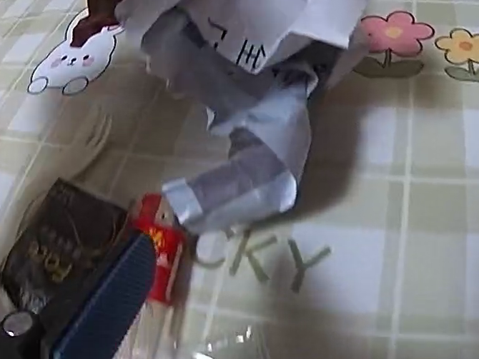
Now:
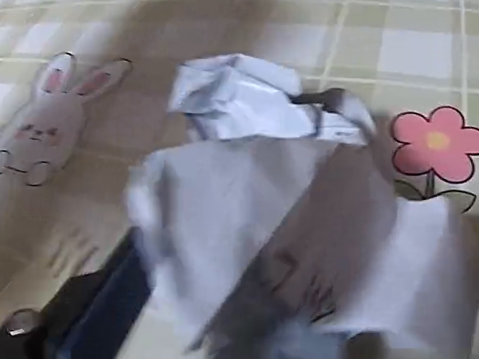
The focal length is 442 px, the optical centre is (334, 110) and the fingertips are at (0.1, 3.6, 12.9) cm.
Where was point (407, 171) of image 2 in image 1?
[370, 50]
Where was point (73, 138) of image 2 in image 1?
[104, 58]
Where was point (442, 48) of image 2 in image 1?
out of view
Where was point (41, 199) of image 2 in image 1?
[79, 101]
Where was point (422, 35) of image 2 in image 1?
out of view
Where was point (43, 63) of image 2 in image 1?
[72, 15]
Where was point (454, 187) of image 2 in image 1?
[406, 59]
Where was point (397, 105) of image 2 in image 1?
[361, 13]
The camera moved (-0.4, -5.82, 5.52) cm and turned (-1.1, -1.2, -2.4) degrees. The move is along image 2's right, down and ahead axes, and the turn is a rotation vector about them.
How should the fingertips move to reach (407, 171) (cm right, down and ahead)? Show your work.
In image 1: (370, 50)
Lens distortion: small
With the camera's turn undone = (370, 50) rotated by (1.1, 1.2, 2.4) degrees = (382, 43)
Disparity in y = 43 - 171 = -128 px
Pixels from centre = 43 - 110 = -67 px
Depth = (focal length × move down - pixels from centre × move ahead) / disparity = (442 × (-5.82) - (-67) × 5.52) / (-128) = (-2572.44 - (-369.84)) / (-128) = -2202.6 / (-128) = 17.2 cm
Right of the camera = (x - centre x) × depth / focal length = (407 - 334) × 17.2 / 442 = 2.8 cm
Down from the camera = (y - centre y) × depth / focal length = (171 - 110) × 17.2 / 442 = 2.4 cm
Offset = (right, down, depth) - fingertips = (2.8, 2.4, 17.2) - (0.1, 3.6, 12.9) = (2.7, -1.2, 4.3) cm
Between the fingers? no
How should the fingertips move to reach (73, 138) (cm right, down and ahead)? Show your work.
In image 1: (104, 58)
Lens distortion: too large to triangulate
Depth ≈ 19.9 cm
Right of the camera ≈ -13.5 cm
Down from the camera ≈ 1.4 cm
Offset = (right, down, depth) - fingertips = (-13.5, 1.4, 19.9) - (0.1, 3.6, 12.9) = (-13.6, -2.2, 7.0) cm
Between the fingers? no
